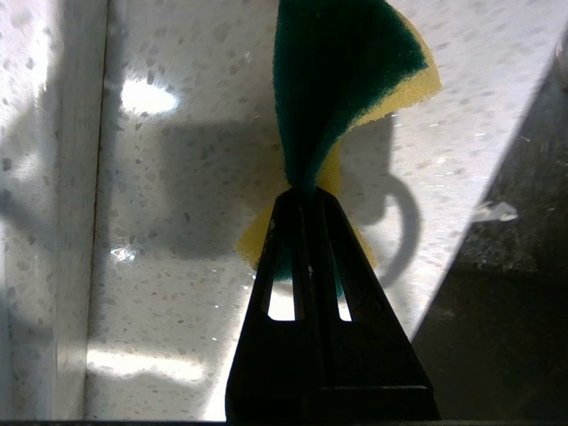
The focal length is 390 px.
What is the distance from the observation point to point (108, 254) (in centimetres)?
14.8

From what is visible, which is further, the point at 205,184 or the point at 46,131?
the point at 205,184

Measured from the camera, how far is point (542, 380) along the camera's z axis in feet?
1.094

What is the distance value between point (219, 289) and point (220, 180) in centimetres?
4.9

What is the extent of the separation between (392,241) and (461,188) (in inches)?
1.39

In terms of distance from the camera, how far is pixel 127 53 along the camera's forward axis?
12.1 centimetres

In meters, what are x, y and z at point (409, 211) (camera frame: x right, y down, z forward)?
(0.052, 0.000, 0.161)

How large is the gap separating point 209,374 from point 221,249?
7.0 cm

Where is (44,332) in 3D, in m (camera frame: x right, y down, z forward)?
(-0.072, 0.036, 0.111)

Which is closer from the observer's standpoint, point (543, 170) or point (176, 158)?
point (176, 158)

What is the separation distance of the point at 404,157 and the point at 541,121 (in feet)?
1.116

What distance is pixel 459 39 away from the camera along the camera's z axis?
0.135m

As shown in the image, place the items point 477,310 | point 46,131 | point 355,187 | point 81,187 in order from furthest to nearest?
point 477,310 → point 355,187 → point 81,187 → point 46,131

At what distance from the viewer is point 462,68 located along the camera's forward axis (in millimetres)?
140

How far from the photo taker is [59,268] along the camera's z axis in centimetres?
10.8

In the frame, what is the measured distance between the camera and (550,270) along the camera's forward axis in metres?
0.494

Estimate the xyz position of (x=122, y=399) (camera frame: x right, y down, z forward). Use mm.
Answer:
(-79, 91, 181)

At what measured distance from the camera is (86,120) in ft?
0.369

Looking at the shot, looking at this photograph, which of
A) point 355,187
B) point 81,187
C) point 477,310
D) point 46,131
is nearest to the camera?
point 46,131

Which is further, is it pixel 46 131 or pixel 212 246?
pixel 212 246

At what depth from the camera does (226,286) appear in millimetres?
163

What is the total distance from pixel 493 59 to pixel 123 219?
0.147m

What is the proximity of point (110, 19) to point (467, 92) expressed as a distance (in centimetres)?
12.5
